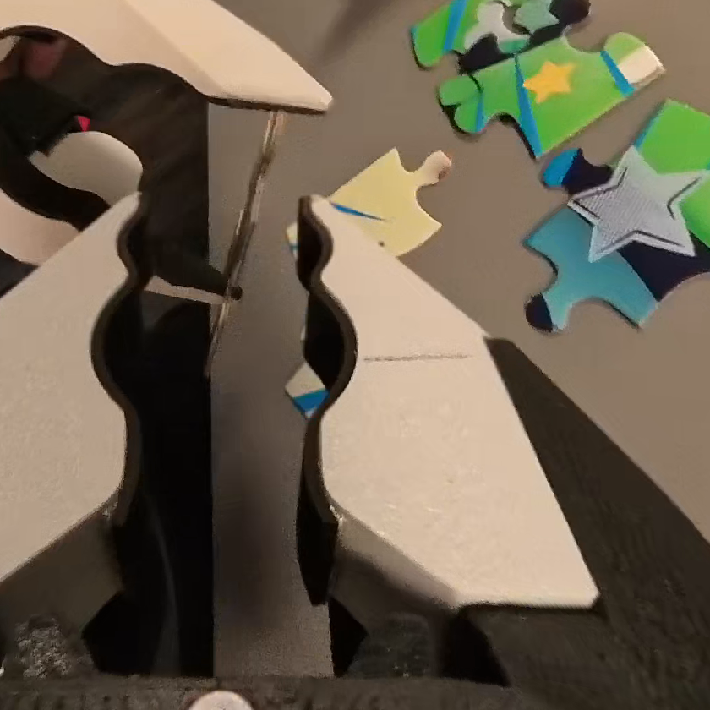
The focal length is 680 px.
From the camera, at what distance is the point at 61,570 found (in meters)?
0.067

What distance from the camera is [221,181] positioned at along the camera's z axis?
32.0 centimetres

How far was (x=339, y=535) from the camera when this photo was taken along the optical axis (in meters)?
0.074

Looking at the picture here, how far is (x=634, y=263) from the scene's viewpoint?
20.7cm

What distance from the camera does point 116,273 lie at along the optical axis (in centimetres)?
10.2
